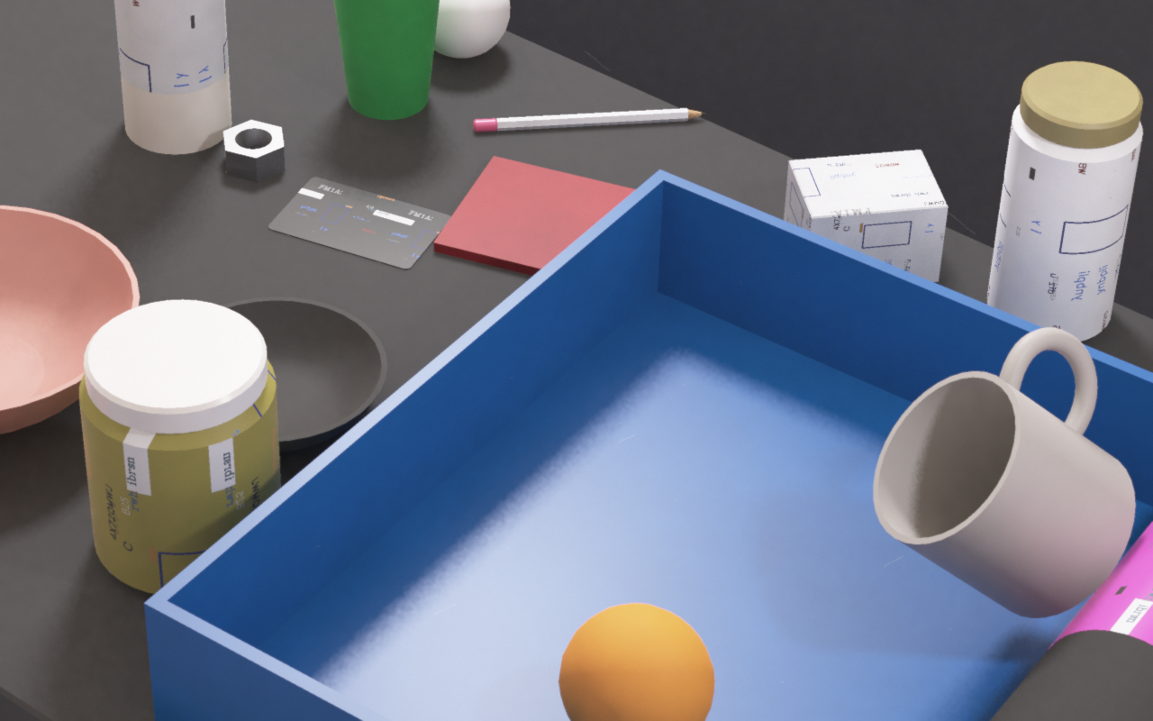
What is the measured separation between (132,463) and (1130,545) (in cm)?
47.4

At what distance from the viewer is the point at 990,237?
1.87 metres

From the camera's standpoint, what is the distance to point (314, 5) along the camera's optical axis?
1776 mm

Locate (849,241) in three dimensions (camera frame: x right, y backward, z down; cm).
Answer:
(14.3, -154.9, -6.2)

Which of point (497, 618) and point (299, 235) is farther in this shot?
point (299, 235)

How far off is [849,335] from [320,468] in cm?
30.7

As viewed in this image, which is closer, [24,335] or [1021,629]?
[1021,629]

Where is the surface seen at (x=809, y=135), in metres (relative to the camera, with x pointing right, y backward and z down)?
(0.152, -1.928, -0.146)

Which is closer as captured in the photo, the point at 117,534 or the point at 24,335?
the point at 117,534

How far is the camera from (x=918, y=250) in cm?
156.1

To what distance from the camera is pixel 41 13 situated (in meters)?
1.76

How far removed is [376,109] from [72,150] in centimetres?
17.2

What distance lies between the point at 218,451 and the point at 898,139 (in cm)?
69.5

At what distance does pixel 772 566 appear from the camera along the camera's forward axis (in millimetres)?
1396

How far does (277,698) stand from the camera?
1239mm

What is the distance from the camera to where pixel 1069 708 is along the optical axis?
3.954 feet

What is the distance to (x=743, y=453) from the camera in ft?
4.79
